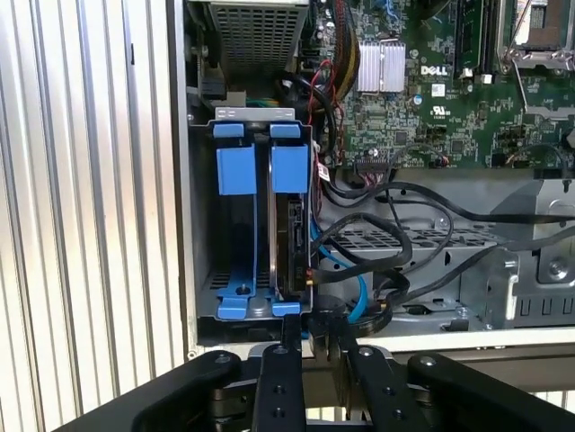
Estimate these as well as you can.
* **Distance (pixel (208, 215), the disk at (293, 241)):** 8.2 cm
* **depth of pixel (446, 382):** 9.2 cm
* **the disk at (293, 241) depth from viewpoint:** 21.1 cm
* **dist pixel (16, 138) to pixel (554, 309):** 49.5 cm
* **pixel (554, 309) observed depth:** 29.1 cm
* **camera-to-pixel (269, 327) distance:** 21.1 cm
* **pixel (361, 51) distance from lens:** 32.1 cm
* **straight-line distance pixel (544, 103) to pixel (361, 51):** 19.4 cm
